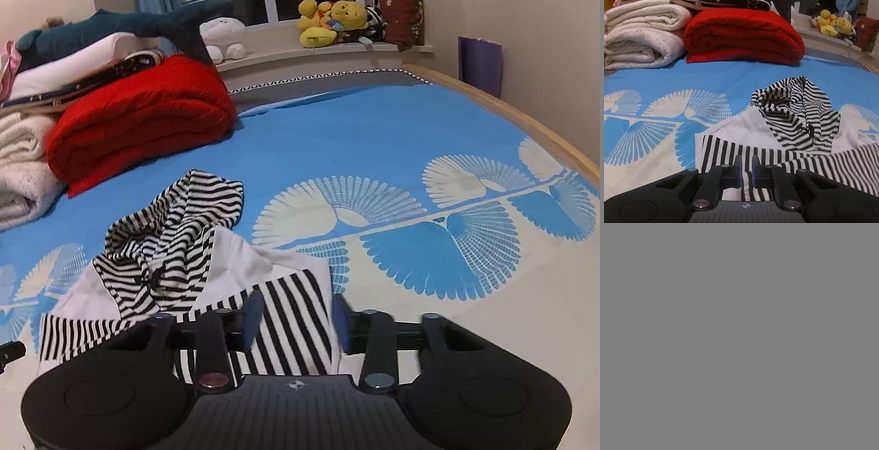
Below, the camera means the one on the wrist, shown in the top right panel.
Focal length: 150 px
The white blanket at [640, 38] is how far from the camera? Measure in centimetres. 53.7 cm.
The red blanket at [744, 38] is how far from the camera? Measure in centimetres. 60.4 cm.
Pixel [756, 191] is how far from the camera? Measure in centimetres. 22.3 cm.
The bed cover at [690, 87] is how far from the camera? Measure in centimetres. 49.7 cm.
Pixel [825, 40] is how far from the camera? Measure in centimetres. 102.6 cm.
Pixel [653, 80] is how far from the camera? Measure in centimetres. 53.8 cm.
